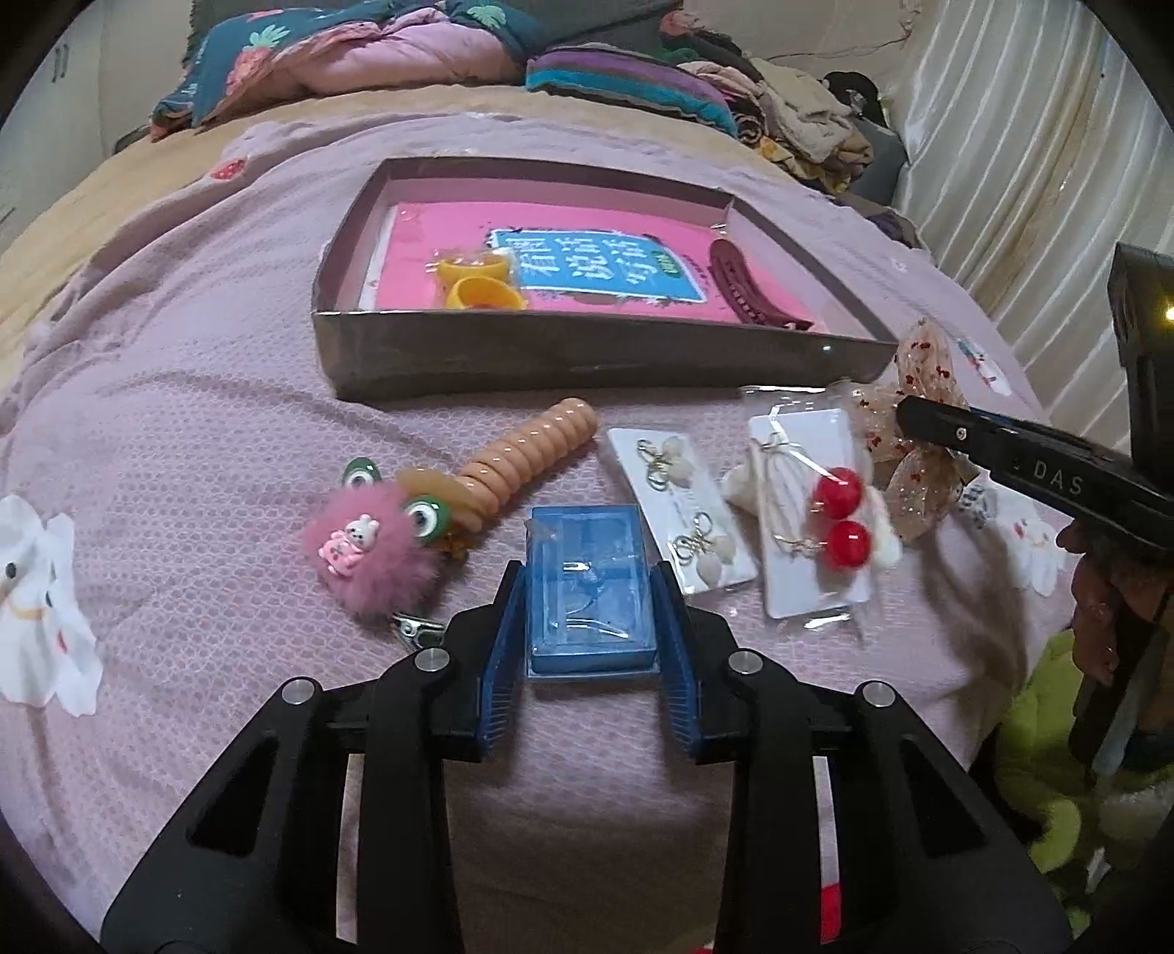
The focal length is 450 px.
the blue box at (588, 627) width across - 0.028 m
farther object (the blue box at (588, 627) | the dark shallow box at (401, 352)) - the dark shallow box
